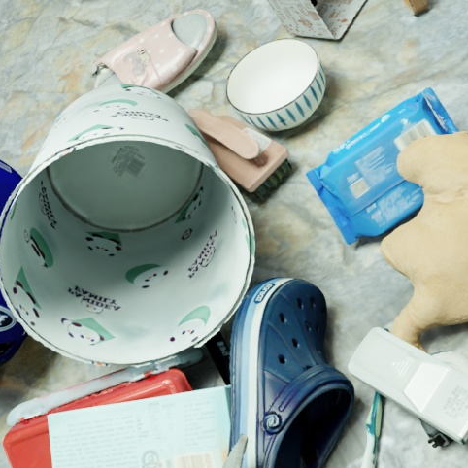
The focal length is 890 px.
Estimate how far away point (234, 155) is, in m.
0.991
